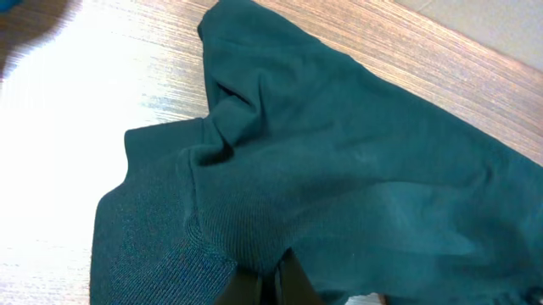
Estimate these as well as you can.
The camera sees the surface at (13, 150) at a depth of 24.0 cm.
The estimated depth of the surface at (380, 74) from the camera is 36.6 cm.
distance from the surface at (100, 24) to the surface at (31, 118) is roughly 11.0 cm
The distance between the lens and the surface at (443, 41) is 40.7 cm.
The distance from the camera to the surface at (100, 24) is 27.3 cm.
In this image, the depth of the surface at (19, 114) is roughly 24.4 cm.
